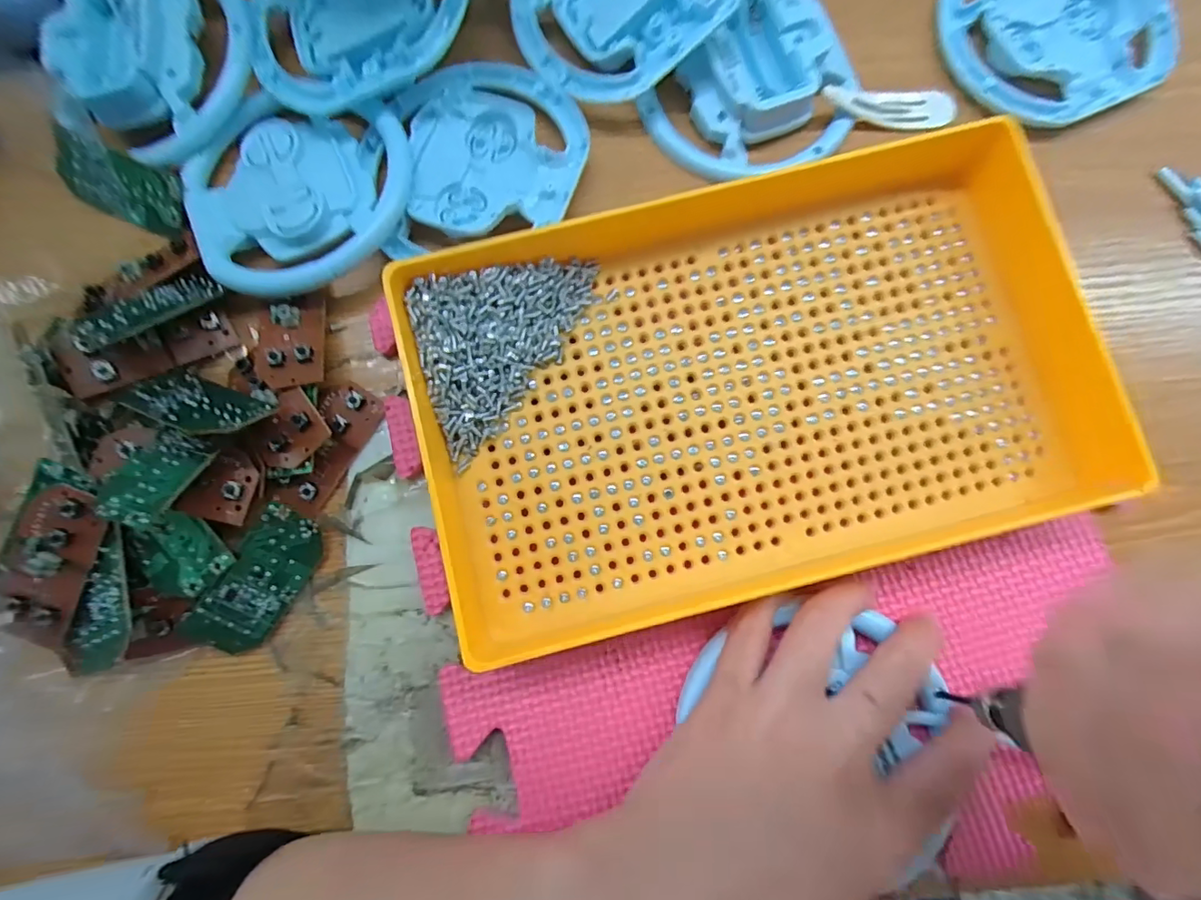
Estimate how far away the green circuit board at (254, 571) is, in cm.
22.2
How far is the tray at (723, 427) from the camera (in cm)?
21.4
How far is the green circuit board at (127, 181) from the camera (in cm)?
24.5
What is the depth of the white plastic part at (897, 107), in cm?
25.1
